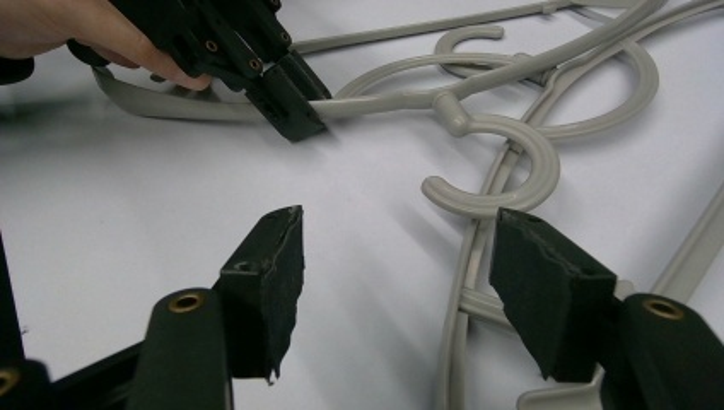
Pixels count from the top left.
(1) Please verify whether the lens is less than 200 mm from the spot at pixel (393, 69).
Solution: No
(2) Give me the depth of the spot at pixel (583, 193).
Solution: 182 mm
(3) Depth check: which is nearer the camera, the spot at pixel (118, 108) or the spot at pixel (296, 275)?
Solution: The spot at pixel (296, 275)
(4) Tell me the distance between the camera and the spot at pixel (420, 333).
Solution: 150 mm
